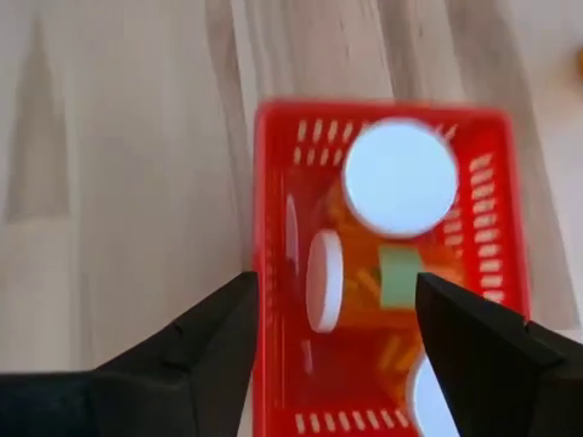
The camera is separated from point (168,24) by 8.8 inches.
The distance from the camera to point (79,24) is 8.7 inches.
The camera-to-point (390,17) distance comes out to 9.3 inches.
